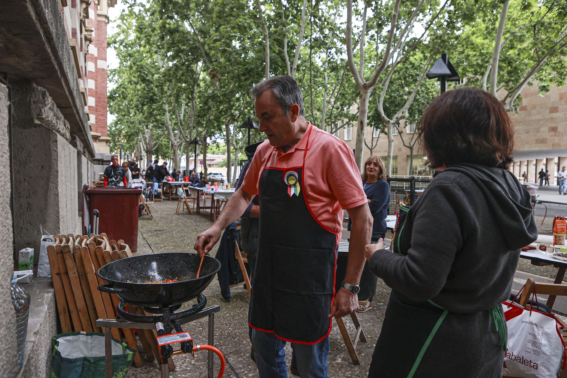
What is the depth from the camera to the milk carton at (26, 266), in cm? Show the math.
Edge pixels: (26, 247), (26, 283)
Physical span across the view ≈ 27.5 cm
Span in pixels = 283 - 247 = 36 px
Focal length ≈ 390 px
Distance = focal length * physical span / span in pixels = 390 * 27.5 / 36 = 297.9 cm
